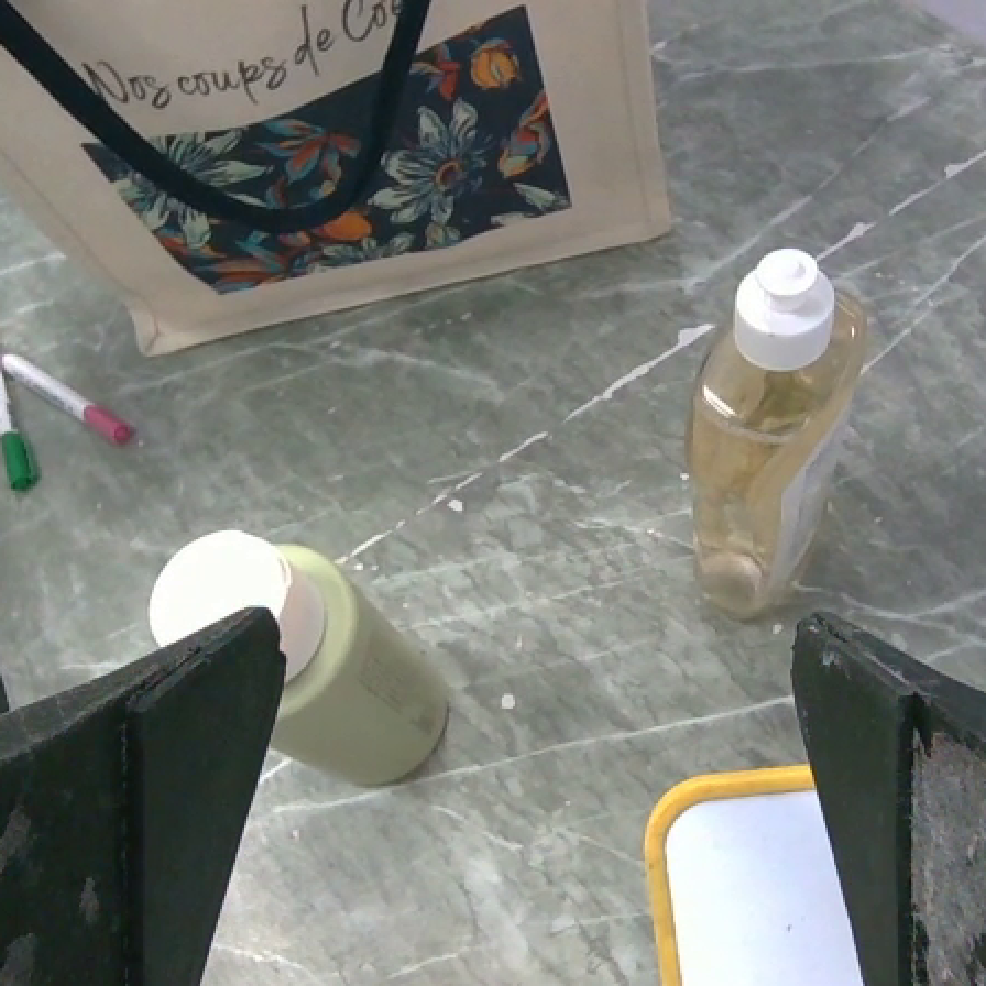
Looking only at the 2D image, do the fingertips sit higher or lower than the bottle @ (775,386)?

Lower.

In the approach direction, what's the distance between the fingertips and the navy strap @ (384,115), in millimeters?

309 millimeters.

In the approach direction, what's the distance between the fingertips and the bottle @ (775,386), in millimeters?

129 millimeters.

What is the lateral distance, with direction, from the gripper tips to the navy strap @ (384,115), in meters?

0.082 meters left.

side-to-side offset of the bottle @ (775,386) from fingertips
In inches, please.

2.7 inches right.

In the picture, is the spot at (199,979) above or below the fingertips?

Below.

